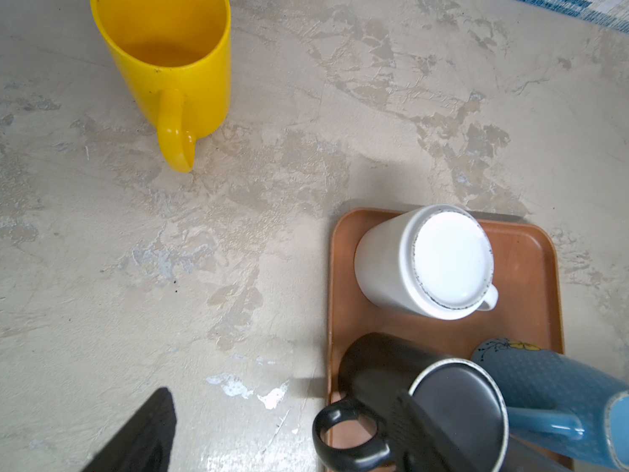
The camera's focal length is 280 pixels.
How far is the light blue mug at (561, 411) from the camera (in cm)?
20.7
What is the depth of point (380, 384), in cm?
20.9
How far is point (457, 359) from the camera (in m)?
0.185
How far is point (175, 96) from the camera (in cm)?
18.5
